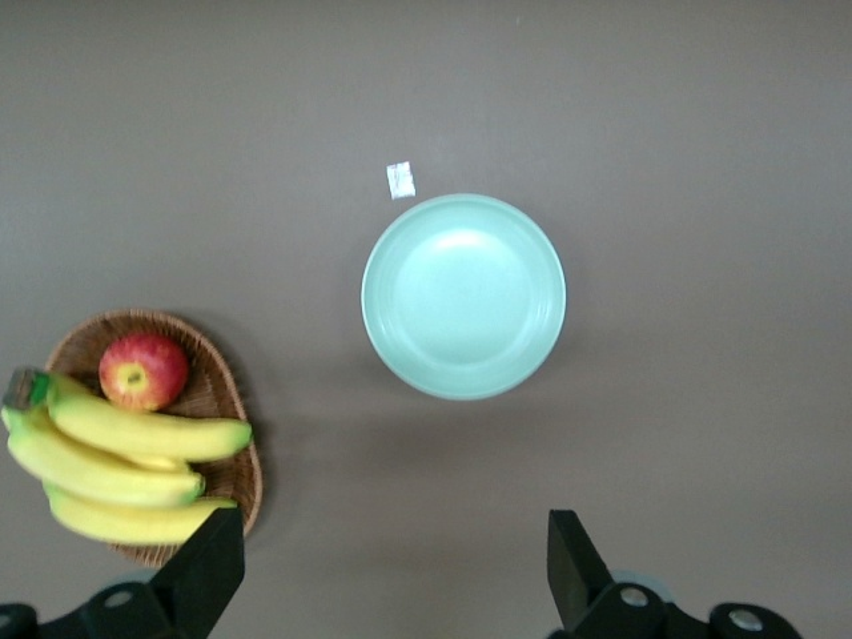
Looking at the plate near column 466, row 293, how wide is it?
0.198 metres.
